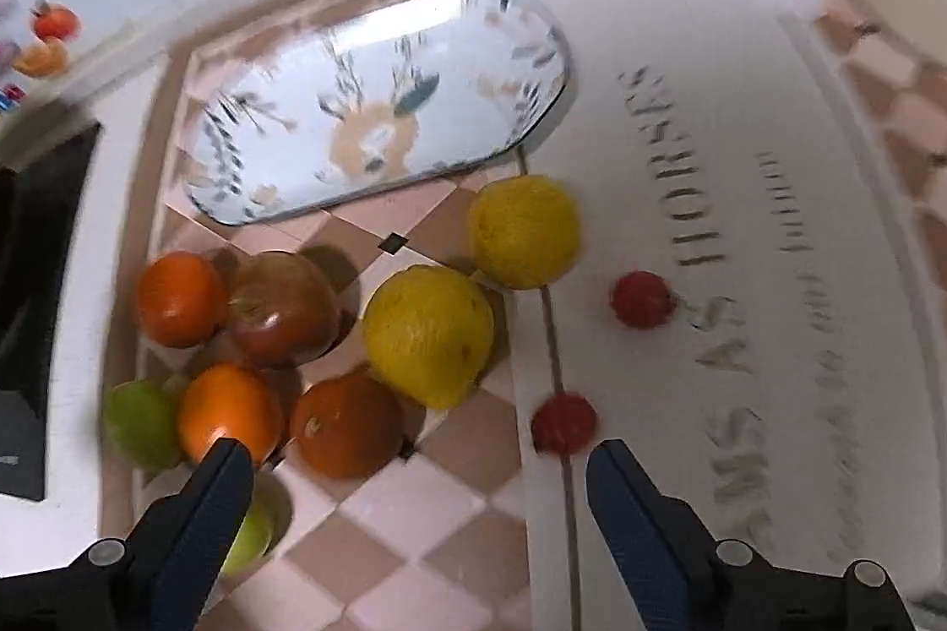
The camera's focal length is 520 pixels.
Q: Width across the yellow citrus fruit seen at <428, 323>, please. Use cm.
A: 6.1 centimetres
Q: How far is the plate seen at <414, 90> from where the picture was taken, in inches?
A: 12.8 inches
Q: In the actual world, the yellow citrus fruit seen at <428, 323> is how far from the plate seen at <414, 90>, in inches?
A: 7.0 inches
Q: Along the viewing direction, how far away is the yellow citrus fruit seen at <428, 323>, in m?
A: 0.230 metres
